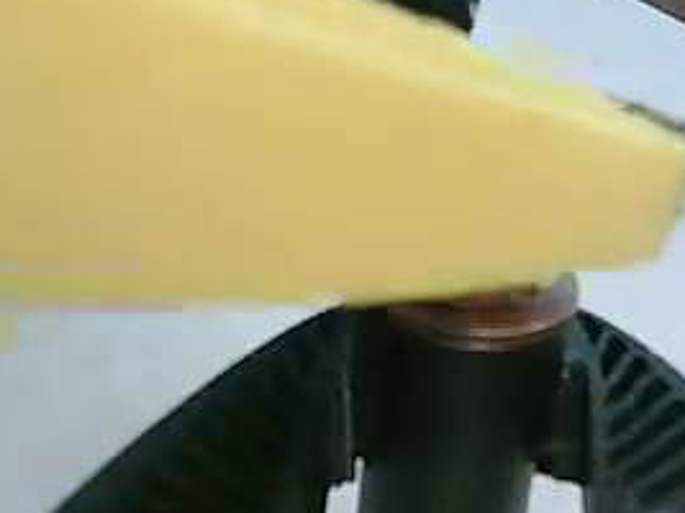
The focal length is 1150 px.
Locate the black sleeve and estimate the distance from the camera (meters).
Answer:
[450, 504], 0.128 meters

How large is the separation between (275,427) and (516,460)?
30mm

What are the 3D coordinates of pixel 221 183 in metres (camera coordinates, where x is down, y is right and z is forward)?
(-0.005, -0.009, 0.087)

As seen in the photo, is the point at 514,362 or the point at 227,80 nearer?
the point at 227,80

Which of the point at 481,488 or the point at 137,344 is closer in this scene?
the point at 481,488

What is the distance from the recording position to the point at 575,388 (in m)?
0.121

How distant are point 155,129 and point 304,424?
4.1 centimetres

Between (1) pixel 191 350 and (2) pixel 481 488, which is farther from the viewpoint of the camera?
(1) pixel 191 350

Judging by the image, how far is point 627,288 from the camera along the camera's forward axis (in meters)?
0.383

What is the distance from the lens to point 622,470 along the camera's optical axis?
0.103 m

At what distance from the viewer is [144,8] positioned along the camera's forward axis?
7.8cm

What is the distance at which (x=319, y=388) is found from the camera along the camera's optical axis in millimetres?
119

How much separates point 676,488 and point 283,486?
3.4 cm

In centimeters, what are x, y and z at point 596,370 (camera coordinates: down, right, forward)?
(1.2, 2.6, 11.8)

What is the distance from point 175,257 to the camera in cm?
8.7

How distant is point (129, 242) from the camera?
0.085 meters

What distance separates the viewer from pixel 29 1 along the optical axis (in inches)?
2.90
